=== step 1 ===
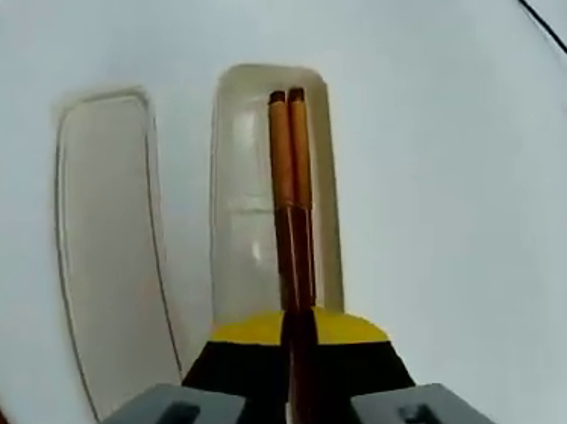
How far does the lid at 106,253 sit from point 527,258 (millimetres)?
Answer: 252 mm
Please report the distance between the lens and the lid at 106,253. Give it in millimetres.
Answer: 131 mm
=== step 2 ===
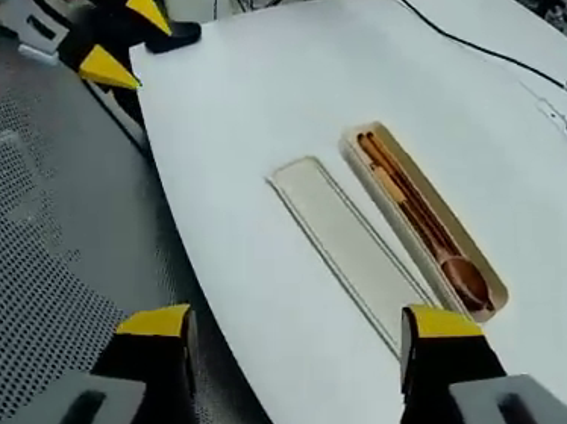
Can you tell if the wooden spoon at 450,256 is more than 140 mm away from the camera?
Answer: Yes
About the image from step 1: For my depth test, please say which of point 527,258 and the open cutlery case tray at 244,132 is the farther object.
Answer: Point 527,258
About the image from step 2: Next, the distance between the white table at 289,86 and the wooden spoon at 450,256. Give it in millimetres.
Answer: 288 mm
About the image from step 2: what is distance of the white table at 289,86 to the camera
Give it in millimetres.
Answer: 401 mm
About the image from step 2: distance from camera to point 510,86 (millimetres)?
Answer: 425 mm
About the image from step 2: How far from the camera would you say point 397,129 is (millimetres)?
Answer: 363 mm
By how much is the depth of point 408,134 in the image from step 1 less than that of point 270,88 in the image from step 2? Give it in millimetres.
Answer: 226 mm
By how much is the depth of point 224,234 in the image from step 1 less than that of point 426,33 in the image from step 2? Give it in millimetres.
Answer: 360 mm
